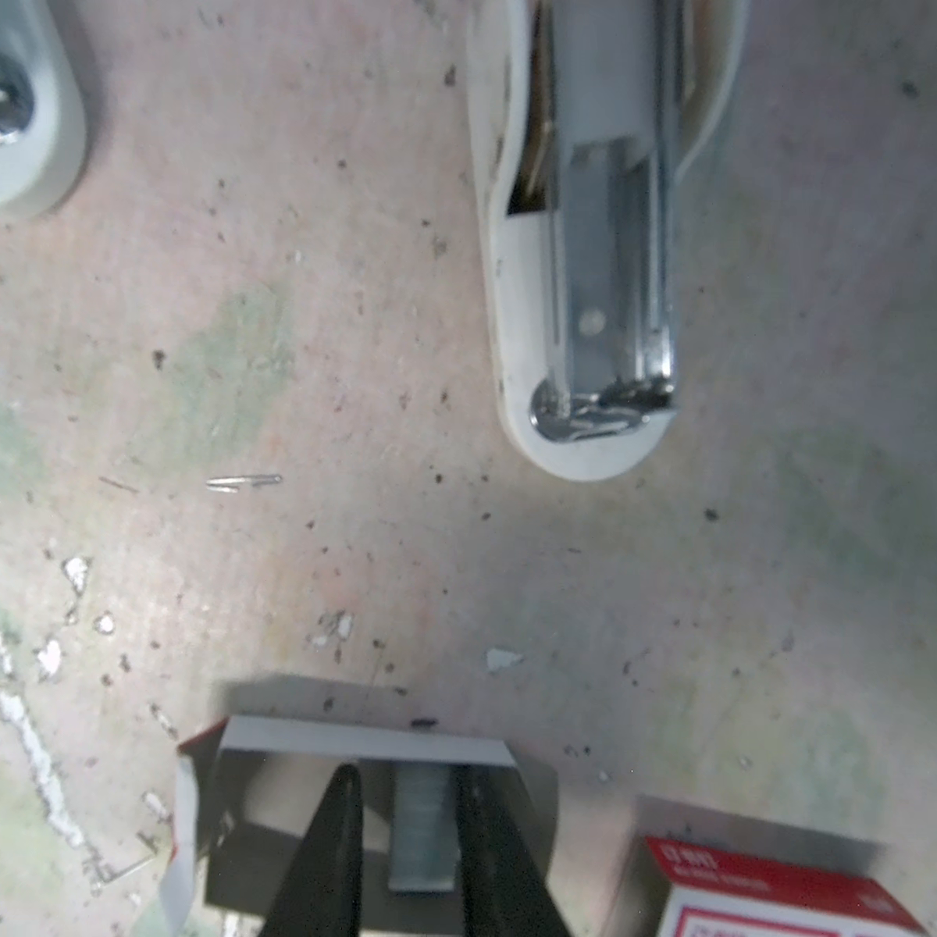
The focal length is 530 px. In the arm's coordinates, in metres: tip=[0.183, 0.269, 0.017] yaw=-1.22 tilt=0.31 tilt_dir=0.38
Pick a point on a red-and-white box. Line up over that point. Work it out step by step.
Red-and-white box: pixel (775, 893)
Spot straight below the gripper: (396, 792)
Gap right in the picture ~ 0.070 m
Gap up in the picture ~ -0.019 m
Picture right, in the arm's axes = (cos(yaw), sin(yaw)) = (cos(-1.22), sin(-1.22)) = (0.344, -0.939)
Picture up, in the arm's axes = (-sin(yaw), cos(yaw)) = (0.939, 0.344)
Move = gap right * picture right + gap up * picture up = 0.070 * (0.344, -0.939) + (-0.019) * (0.939, 0.344) = (0.006, -0.072) m
Target = tip + move = (0.183, 0.269) + (0.006, -0.072) = (0.189, 0.197) m
Length of the move = sqrt(0.006**2 + (-0.072)**2) = 0.072 m
Lined up before the move (within 0.02 m)? 0.072 >= 0.02, so no
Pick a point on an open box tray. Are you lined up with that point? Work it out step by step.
Open box tray: pixel (361, 740)
Spot straight below the gripper: (396, 792)
Gap right in the picture ~ -0.006 m
Gap up in the picture ~ 0.007 m
Picture right, in the arm's axes = (cos(yaw), sin(yaw)) = (cos(-1.22), sin(-1.22)) = (0.344, -0.939)
Picture up, in the arm's axes = (-sin(yaw), cos(yaw)) = (0.939, 0.344)
Move = gap right * picture right + gap up * picture up = -0.006 * (0.344, -0.939) + 0.007 * (0.939, 0.344) = (0.005, 0.008) m
Target = tip + move = (0.183, 0.269) + (0.005, 0.008) = (0.188, 0.277) m
Length of the move = sqrt(0.005**2 + 0.008**2) = 0.009 m
Lined up (within 0.02 m)? 0.009 < 0.02, so yes
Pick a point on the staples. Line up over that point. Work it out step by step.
Staples: pixel (422, 837)
Spot straight below the gripper: (396, 792)
Gap right in the picture ~ 0.004 m
Gap up in the picture ~ -0.006 m
Picture right, in the arm's axes = (cos(yaw), sin(yaw)) = (cos(-1.22), sin(-1.22)) = (0.344, -0.939)
Picture up, in the arm's axes = (-sin(yaw), cos(yaw)) = (0.939, 0.344)
Move = gap right * picture right + gap up * picture up = 0.004 * (0.344, -0.939) + (-0.006) * (0.939, 0.344) = (-0.004, -0.006) m
Target = tip + move = (0.183, 0.269) + (-0.004, -0.006) = (0.179, 0.263) m
Length of the move = sqrt((-0.004)**2 + (-0.006)**2) = 0.007 m
Lined up before the move (within 0.02 m)? 0.007 < 0.02, so yes
